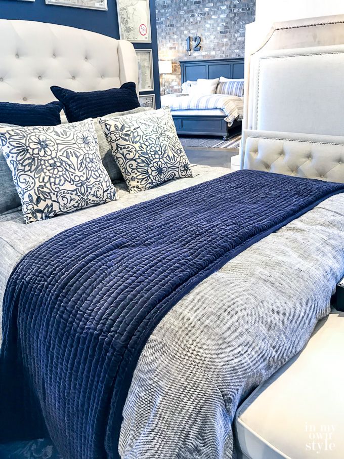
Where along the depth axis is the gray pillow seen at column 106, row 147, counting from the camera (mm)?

4076 millimeters

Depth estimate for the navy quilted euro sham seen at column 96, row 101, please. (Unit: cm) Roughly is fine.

421 centimeters

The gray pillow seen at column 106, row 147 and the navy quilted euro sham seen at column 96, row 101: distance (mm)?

398 millimeters

